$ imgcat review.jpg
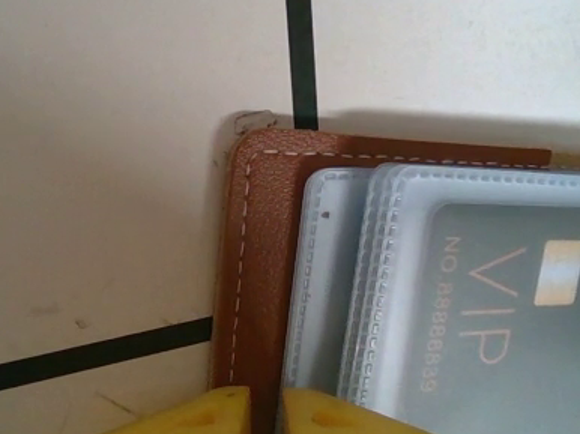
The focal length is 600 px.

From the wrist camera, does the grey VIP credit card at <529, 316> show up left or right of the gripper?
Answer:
right
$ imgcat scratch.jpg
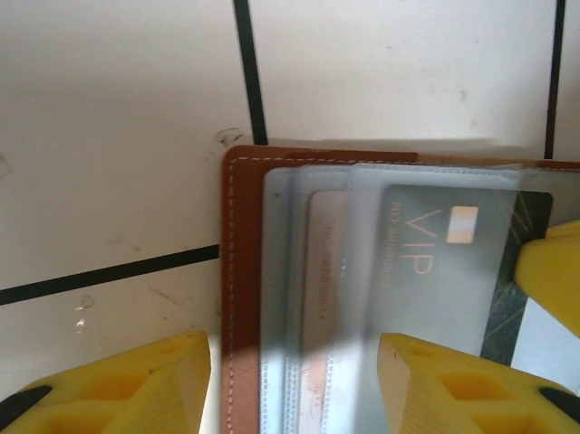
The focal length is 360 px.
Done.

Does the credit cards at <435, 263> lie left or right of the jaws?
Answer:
right
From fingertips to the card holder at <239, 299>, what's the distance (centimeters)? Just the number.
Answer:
2.0
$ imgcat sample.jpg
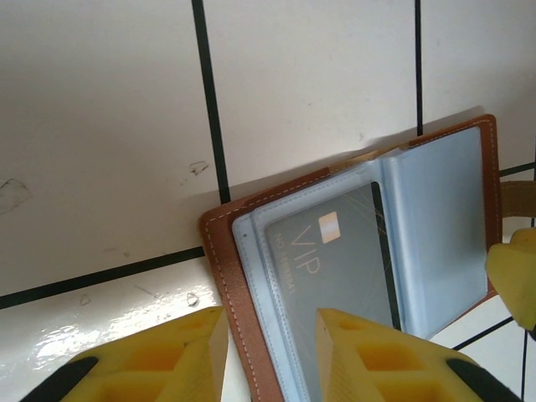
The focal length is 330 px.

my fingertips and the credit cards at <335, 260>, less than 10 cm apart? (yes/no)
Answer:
Yes
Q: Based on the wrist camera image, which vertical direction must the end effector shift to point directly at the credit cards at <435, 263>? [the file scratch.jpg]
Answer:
up
